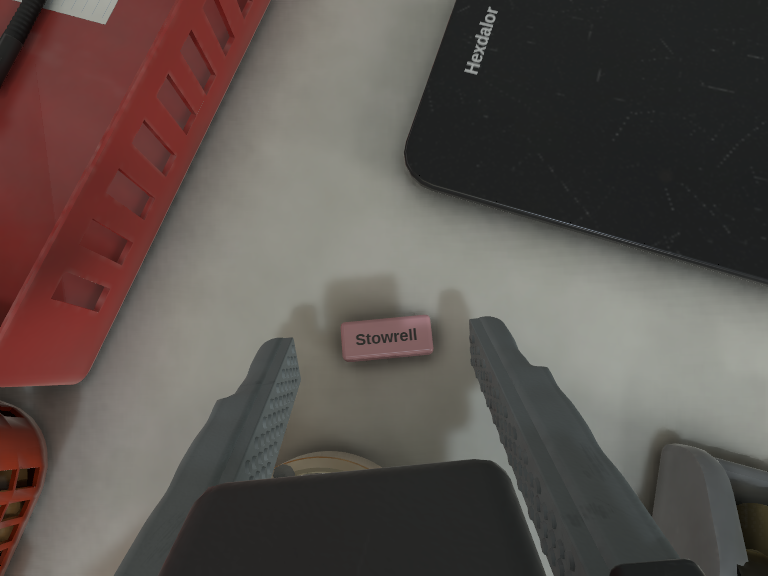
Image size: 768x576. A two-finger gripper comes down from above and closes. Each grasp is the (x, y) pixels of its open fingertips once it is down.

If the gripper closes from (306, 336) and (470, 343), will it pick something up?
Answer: Yes

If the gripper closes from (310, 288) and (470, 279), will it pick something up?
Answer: No

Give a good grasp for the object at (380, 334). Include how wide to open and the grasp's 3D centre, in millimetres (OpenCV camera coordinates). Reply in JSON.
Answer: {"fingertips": [[385, 299], [389, 383]], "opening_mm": 40, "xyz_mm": [2, 25, 232]}

